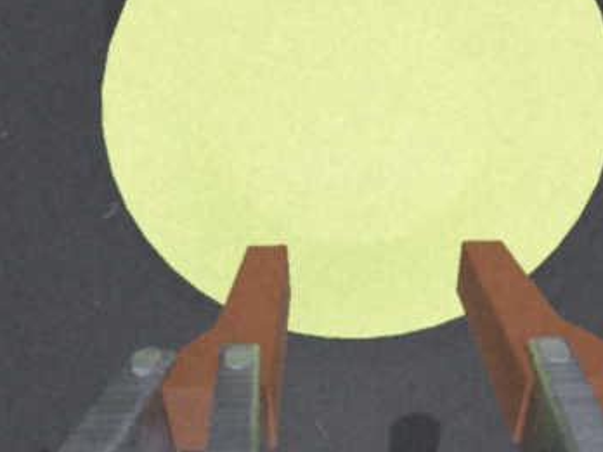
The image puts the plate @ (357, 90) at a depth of 16 cm.
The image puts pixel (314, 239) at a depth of 19 cm.
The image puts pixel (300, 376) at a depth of 25 cm.
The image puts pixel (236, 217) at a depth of 19 cm.
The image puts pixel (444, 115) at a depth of 16 cm.
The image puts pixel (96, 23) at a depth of 16 cm.
